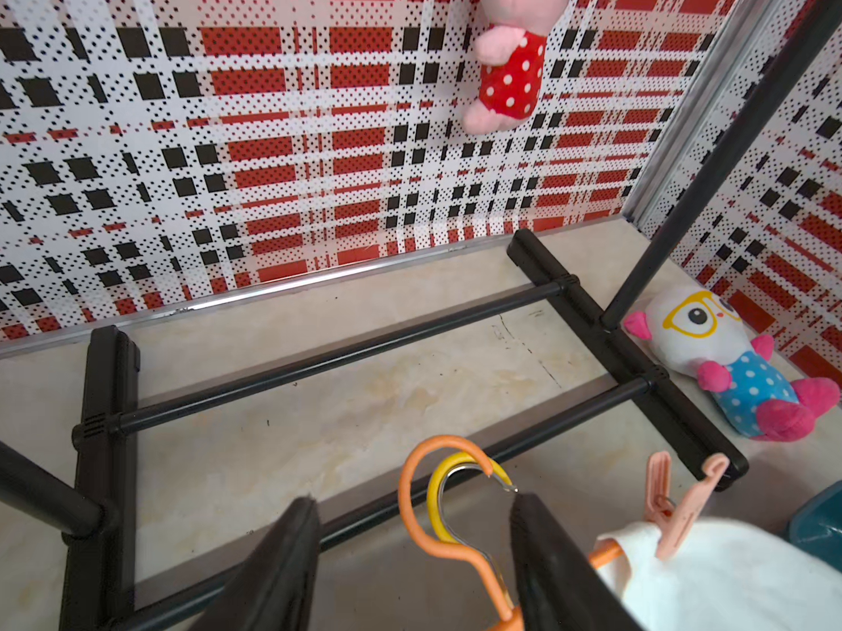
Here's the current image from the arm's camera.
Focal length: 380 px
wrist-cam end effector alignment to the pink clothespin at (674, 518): right: 5.9 inches and down: 4.6 inches
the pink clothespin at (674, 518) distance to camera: 8.7 inches
